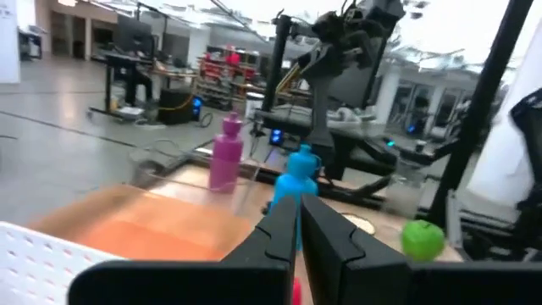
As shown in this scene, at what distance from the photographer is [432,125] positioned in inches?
161.59

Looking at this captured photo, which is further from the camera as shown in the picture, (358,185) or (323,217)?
(358,185)

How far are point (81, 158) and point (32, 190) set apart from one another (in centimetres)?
76.9

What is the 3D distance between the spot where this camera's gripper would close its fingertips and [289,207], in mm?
20

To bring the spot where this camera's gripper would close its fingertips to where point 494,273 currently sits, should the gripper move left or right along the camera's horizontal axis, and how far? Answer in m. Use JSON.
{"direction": "right", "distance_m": 0.018}

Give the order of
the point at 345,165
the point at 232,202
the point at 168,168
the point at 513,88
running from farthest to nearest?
the point at 513,88
the point at 345,165
the point at 168,168
the point at 232,202

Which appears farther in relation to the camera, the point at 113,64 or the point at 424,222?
the point at 113,64

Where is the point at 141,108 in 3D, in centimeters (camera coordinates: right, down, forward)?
(-218.8, -78.1, 454.3)

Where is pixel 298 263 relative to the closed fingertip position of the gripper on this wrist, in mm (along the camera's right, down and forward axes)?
(34, 171, 367)

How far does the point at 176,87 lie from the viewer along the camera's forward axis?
16.295ft

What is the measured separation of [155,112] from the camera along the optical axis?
14.957ft

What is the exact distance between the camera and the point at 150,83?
4723 mm

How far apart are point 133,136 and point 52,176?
1.46 metres

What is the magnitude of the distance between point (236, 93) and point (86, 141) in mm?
2542

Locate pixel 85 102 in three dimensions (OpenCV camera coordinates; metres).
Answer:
(-3.466, -0.978, 5.024)

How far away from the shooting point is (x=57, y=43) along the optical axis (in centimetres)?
550.2

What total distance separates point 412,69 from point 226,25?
3.11 m

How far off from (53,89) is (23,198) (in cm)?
425.2

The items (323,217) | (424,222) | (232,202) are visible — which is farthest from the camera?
(232,202)

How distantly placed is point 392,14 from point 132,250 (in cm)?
60.9

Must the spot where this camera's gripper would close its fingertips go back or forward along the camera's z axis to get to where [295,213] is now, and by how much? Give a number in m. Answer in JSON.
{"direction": "back", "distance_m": 0.024}

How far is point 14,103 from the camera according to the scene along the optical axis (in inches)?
159.82

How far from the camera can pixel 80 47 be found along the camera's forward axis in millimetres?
5511

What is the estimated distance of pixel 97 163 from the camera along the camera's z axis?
9.098 feet

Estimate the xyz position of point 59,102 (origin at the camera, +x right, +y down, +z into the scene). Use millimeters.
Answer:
(-3637, -885, 4618)

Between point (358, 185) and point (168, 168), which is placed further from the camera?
point (358, 185)

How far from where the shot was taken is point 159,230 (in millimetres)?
486
